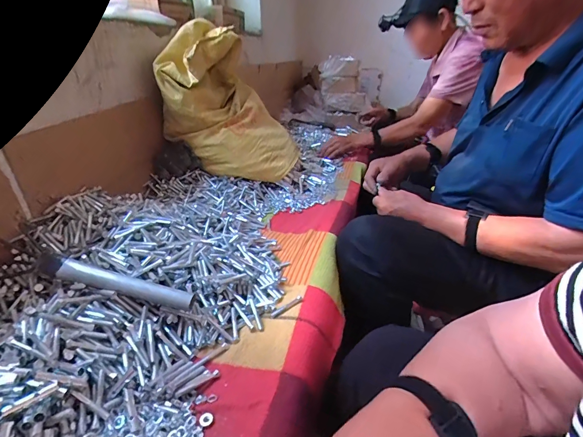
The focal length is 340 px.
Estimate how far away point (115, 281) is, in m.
0.449
